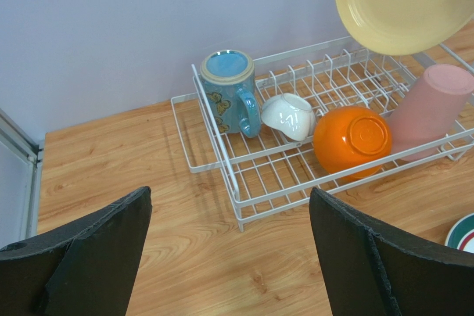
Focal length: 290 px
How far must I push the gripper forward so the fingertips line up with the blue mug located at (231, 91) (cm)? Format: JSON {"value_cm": 27.2}
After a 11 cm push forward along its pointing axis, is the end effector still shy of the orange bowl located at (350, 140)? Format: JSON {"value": true}
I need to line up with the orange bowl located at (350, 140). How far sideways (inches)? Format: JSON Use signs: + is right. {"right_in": 6.4}
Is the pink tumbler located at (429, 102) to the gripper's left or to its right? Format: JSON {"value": "right"}
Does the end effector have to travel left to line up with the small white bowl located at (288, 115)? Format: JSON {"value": false}
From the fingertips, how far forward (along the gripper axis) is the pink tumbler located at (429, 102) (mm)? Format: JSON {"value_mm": 217}
